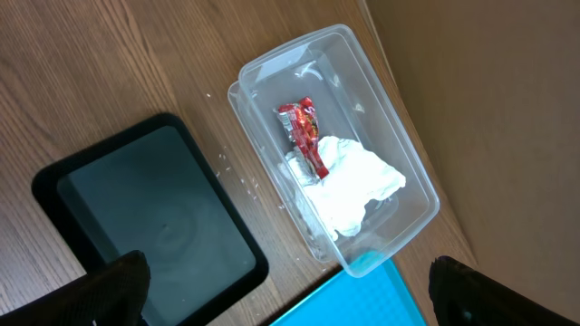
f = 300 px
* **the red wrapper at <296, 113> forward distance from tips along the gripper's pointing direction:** 39cm
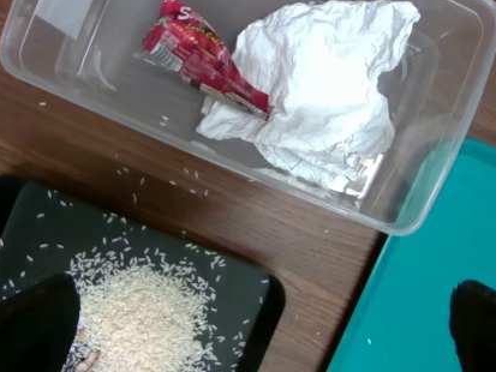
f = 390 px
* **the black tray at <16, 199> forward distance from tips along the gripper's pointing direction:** 23cm
